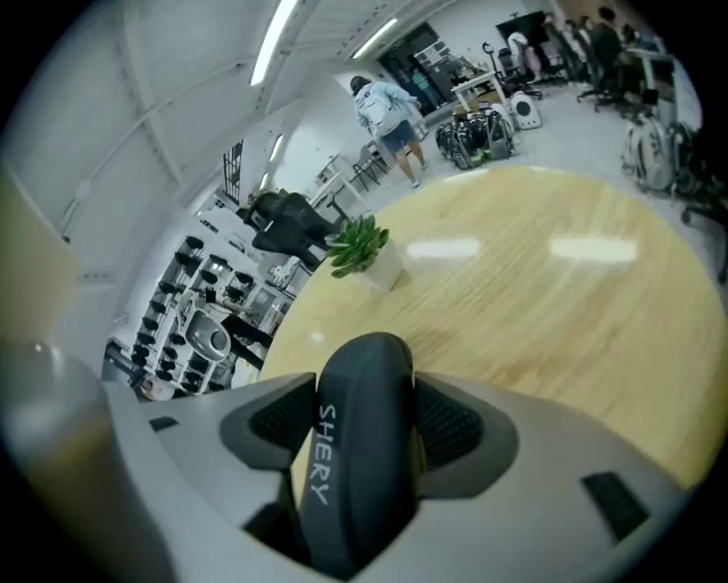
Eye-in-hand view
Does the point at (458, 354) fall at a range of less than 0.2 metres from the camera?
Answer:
Yes
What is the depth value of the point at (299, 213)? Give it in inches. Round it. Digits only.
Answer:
41
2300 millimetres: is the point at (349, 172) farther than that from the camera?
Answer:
Yes
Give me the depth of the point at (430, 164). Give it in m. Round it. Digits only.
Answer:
2.10
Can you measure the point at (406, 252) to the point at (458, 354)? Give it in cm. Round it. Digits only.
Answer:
14
